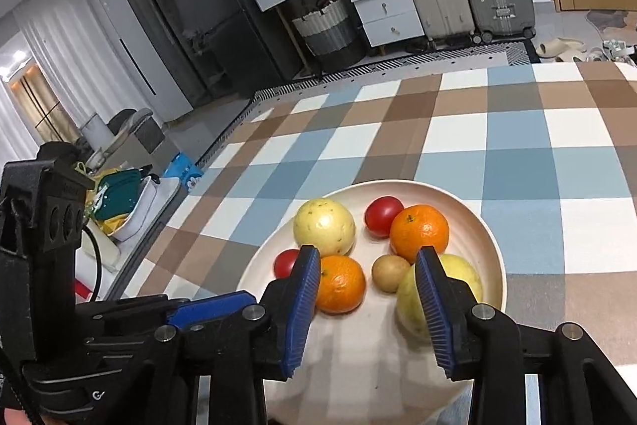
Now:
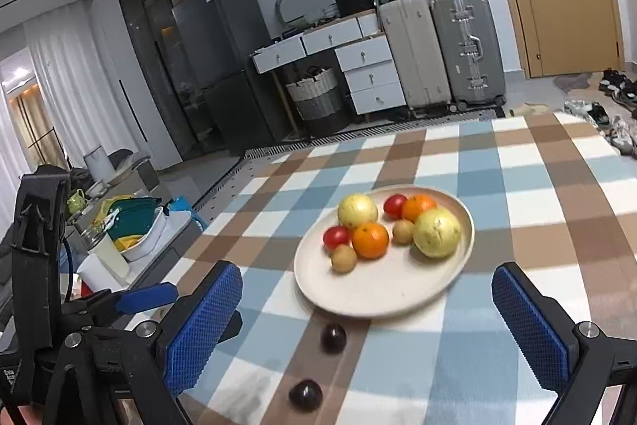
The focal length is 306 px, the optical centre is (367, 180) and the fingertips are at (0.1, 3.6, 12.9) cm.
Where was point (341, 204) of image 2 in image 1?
[296, 217]
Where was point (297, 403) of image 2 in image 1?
out of view
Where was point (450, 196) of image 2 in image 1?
[467, 206]
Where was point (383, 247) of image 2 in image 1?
[354, 299]
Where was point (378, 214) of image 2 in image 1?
[355, 231]
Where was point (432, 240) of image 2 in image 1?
[418, 320]
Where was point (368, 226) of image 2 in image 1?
[330, 263]
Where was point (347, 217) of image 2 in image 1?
[305, 238]
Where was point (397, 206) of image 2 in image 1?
[385, 219]
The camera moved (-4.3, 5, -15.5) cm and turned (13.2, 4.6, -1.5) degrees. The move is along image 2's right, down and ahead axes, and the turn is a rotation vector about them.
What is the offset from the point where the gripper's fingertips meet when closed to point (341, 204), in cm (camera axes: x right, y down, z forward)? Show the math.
Match in image 1: (296, 217)
Lens distortion: small
With the camera's turn undone = (296, 217) rotated by (-13.2, -4.6, 1.5) degrees = (263, 291)
Shift in y = 291 - 204 = 87 px
Pixels from centre = 291 - 180 = 111 px
Depth = (focal length * move down - pixels from centre * move ahead) / shift = (306 * 5 - 111 * (-15.5)) / 87 = (1530 - (-1720.5)) / 87 = 3250.5 / 87 = 37.4 cm
Right of the camera = (x - centre x) * depth / focal length = (341 - 367) * 37.4 / 306 = -3.2 cm
Down from the camera = (y - centre y) * depth / focal length = (204 - 180) * 37.4 / 306 = 2.9 cm
Offset = (right, down, depth) - fingertips = (-3.2, 2.9, 37.4) - (0.1, 3.6, 12.9) = (-3.3, -0.7, 24.5) cm
Between the fingers? no
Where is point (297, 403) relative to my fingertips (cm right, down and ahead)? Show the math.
Match in image 1: out of view, so can't triangulate
Depth by eye: about 19.2 cm
Right of the camera: about -5.6 cm
Down from the camera: about 17.8 cm
Offset = (right, down, depth) - fingertips = (-5.6, 17.8, 19.2) - (0.1, 3.6, 12.9) = (-5.7, 14.2, 6.3) cm
Between the fingers? no
